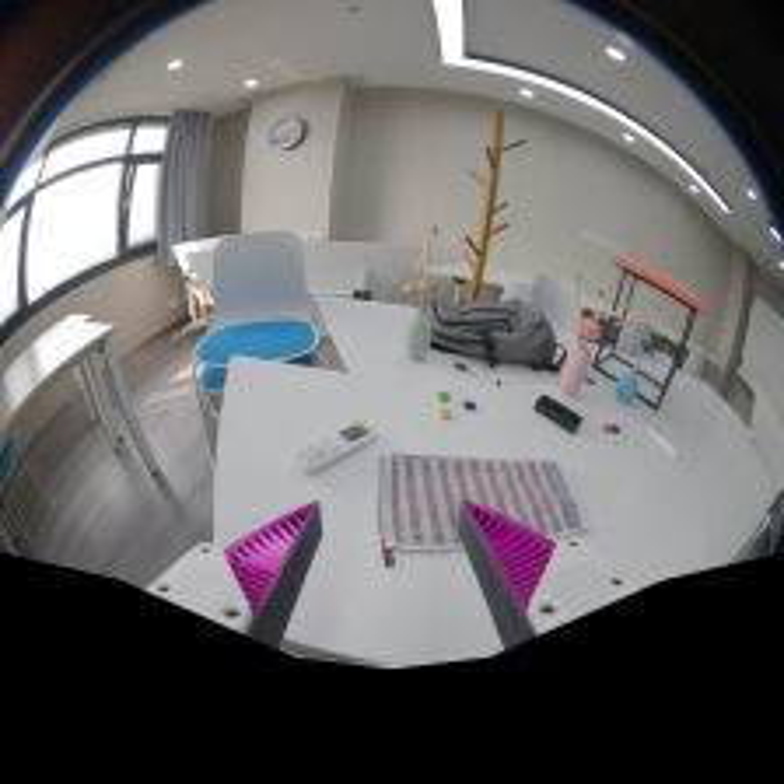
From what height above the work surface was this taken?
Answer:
Around 39.4 cm.
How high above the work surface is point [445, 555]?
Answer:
Around 0.0 cm.
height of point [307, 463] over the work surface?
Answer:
Around 2.6 cm.
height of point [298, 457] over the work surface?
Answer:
Around 2.7 cm.
